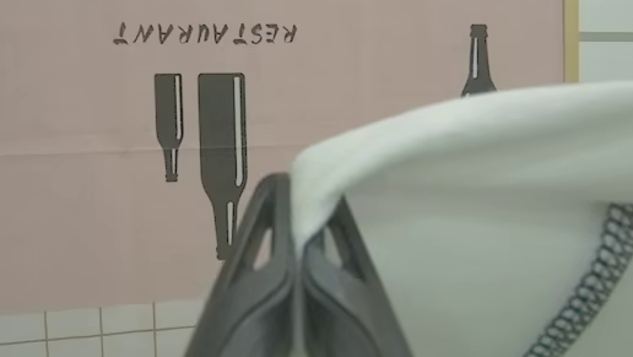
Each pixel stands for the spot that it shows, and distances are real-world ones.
Checking: how far is the point at (x=47, y=252) from the point at (x=108, y=0)? Answer: About 9.8 inches.
The point at (x=53, y=279) — depth? Answer: About 22.2 inches.
Please report the distance between the lens and the point at (x=47, y=252). Answer: About 22.1 inches.
What is the true 3D distance from the point at (x=290, y=101) to the point at (x=53, y=279)? Answer: About 11.4 inches.
For this image, determine the depth of the point at (x=288, y=44). Answer: About 23.4 inches.
